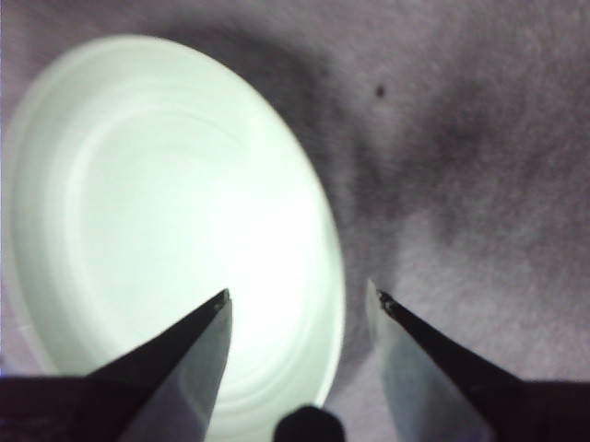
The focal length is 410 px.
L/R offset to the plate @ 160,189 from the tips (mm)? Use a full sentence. To be in line with the plate @ 160,189, the fingertips should slide 69 mm to the left.
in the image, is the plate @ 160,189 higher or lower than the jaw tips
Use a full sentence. The plate @ 160,189 is higher in the image.
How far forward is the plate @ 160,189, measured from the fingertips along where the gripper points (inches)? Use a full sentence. Along where the gripper points, the separation between its tips and the plate @ 160,189 is 3.2 in.
